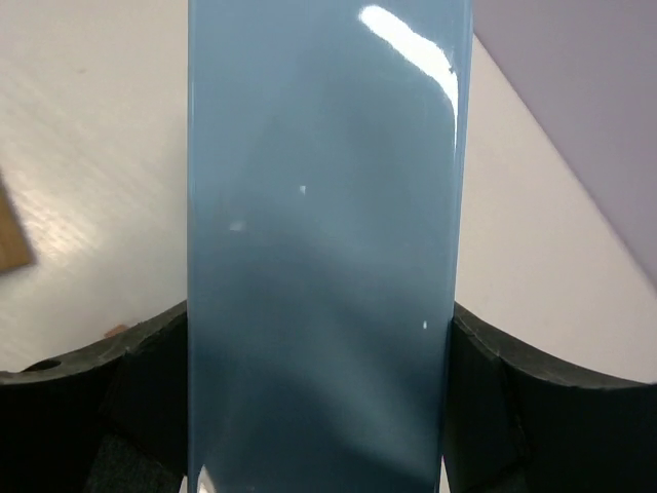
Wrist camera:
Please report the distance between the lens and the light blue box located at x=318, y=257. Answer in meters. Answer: 0.104
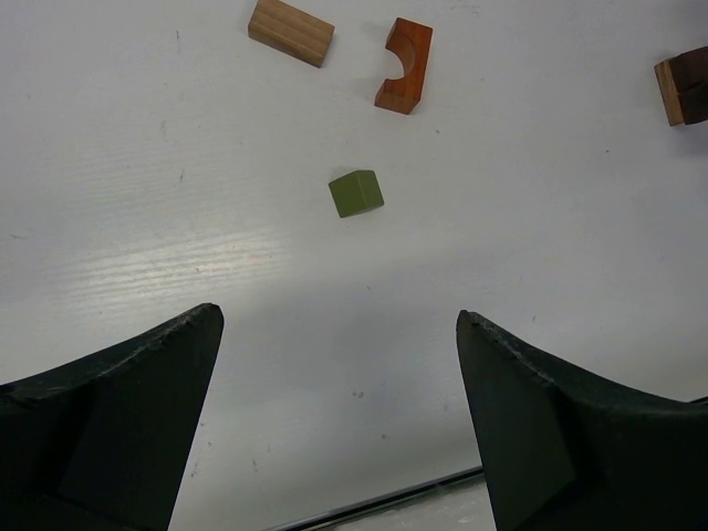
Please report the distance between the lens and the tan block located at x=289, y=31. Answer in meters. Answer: 0.324
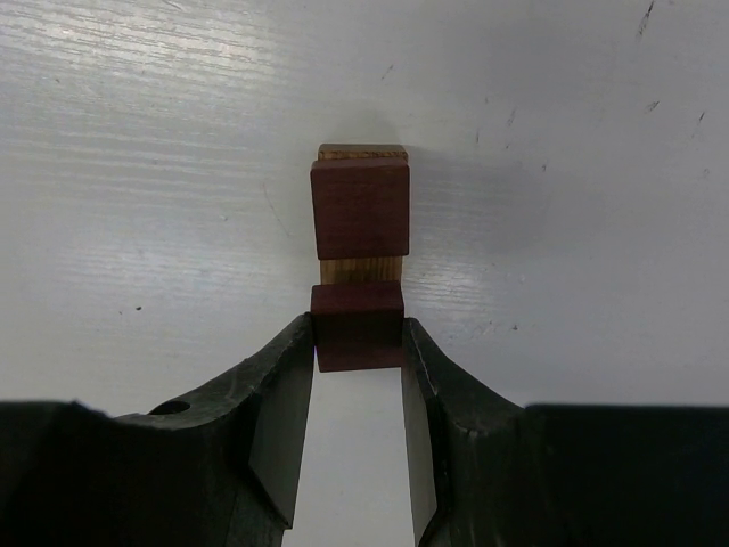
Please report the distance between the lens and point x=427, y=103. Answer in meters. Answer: 0.153
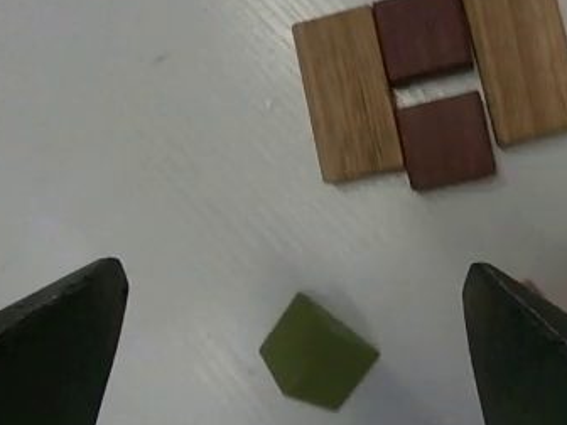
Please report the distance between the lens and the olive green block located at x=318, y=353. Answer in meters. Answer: 0.239
